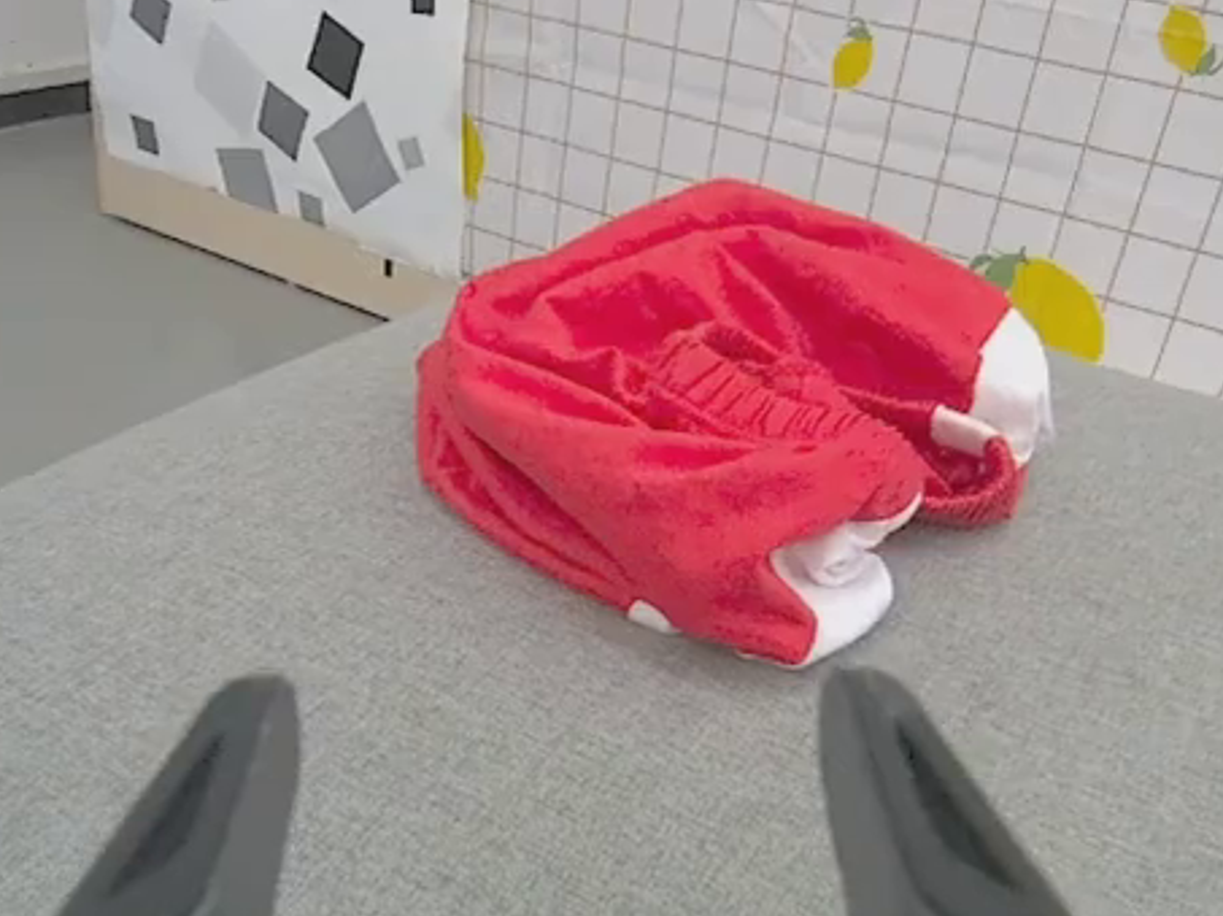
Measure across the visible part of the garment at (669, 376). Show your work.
Actual span ≈ 14.7 cm
Edges: (476, 280), (961, 523)
Span in the image = √((961 − 476)² + (523 − 280)²) = 542 px
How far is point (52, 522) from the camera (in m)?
0.36
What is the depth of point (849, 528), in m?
0.29
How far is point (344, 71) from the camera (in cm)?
116.1
